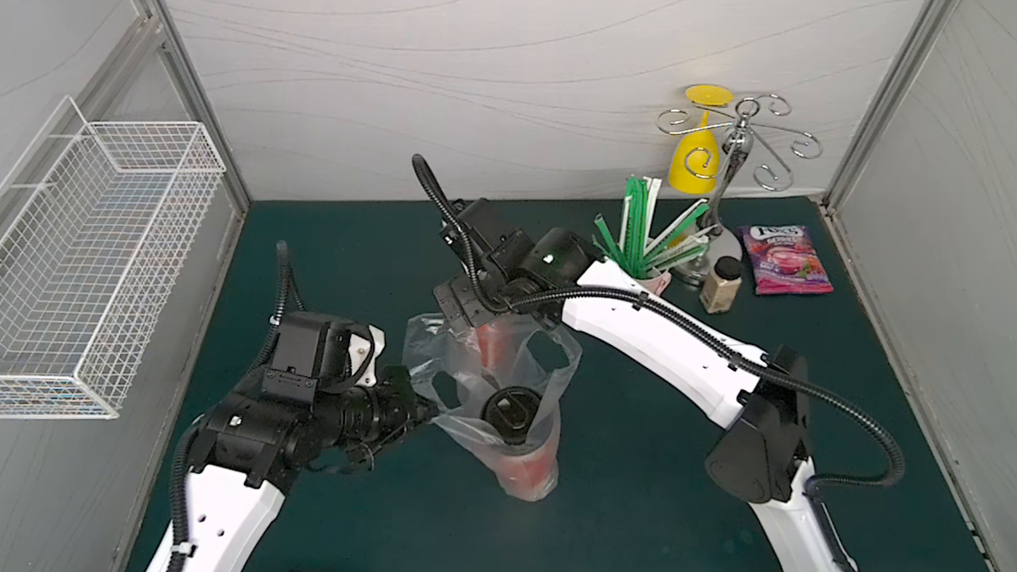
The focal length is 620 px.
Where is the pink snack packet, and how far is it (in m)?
(783, 260), 1.119 m
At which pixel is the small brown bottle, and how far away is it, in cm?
(720, 287), 102.0 cm
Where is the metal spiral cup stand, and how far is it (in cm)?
(714, 241), 110.6 cm
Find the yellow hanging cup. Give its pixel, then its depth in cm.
(701, 146), 104.6 cm
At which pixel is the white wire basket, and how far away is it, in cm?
(52, 305), 69.4 cm
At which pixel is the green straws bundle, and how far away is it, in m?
(641, 257), 1.032 m
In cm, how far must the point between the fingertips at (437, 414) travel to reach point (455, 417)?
2.5
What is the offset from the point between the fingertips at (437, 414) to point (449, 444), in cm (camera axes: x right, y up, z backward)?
1.5, -3.0, 1.5
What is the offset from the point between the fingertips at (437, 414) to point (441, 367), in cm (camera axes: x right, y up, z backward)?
-0.2, 4.5, -5.2
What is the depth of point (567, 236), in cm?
61.1
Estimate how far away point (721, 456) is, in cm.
53.7
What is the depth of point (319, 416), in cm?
54.7
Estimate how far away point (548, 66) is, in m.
1.036
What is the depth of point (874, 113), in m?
1.108
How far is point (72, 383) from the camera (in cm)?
54.9
